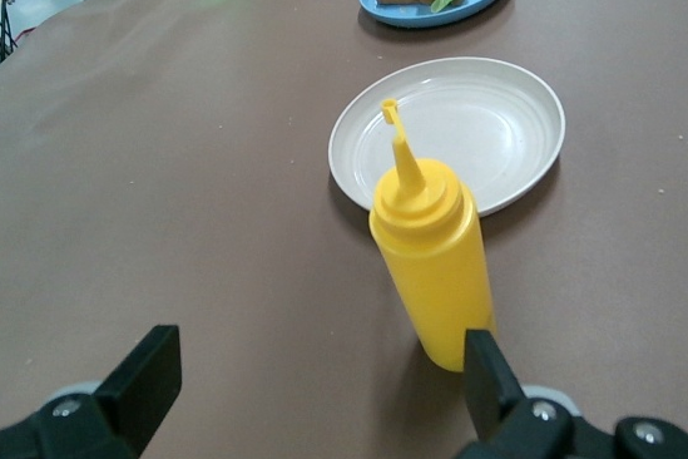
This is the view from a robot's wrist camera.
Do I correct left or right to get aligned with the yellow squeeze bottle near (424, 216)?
Right, no doubt.
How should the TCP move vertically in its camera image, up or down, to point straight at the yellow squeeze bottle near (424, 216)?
I'd say up.
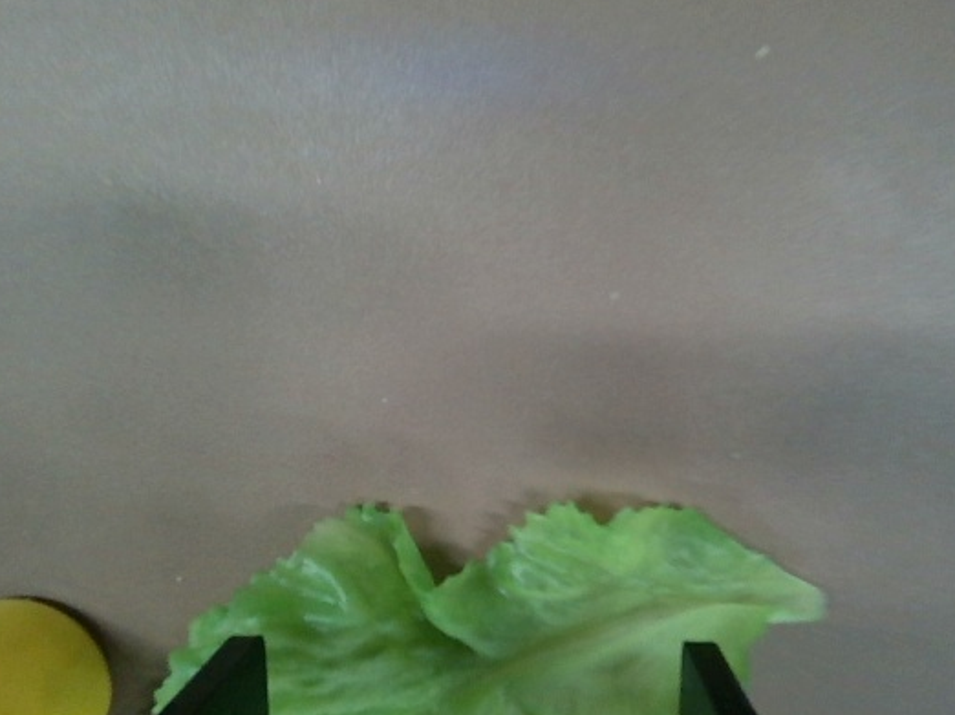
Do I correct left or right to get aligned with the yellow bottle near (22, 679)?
Left, no doubt.
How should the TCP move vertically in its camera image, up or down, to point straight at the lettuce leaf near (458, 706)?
I'd say down.
